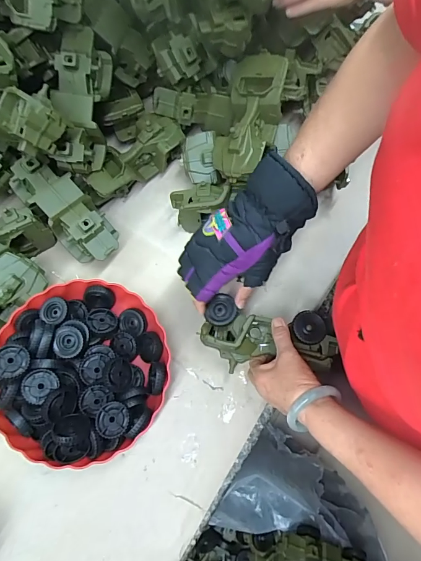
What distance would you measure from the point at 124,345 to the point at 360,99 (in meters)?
0.419

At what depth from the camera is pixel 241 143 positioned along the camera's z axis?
0.509 metres

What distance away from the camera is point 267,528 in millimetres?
732

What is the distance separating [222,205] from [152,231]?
5.41 inches

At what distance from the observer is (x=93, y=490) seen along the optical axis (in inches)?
19.28

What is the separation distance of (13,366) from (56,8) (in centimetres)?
45.5

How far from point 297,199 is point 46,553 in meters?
0.545

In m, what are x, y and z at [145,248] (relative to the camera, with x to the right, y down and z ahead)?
(-0.106, -0.052, 0.595)

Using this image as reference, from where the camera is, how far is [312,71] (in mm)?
575

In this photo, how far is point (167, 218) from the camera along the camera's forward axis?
60.9 centimetres

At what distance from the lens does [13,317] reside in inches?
20.34

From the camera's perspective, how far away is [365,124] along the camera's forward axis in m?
0.355

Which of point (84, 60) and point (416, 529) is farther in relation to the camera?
point (84, 60)

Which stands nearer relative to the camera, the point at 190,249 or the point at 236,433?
the point at 190,249

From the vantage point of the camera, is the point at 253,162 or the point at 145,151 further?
the point at 145,151

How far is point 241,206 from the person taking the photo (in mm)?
422

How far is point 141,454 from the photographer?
0.499 m

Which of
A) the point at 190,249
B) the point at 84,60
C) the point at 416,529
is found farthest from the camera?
the point at 84,60

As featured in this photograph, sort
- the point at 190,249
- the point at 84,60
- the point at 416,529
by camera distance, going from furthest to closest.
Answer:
1. the point at 84,60
2. the point at 190,249
3. the point at 416,529

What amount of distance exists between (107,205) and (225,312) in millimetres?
288

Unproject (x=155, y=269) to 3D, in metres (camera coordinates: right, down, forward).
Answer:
(-0.090, -0.018, 0.587)

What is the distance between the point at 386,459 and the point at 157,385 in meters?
0.285

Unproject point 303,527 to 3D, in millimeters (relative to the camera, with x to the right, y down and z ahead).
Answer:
(188, 501, 731)
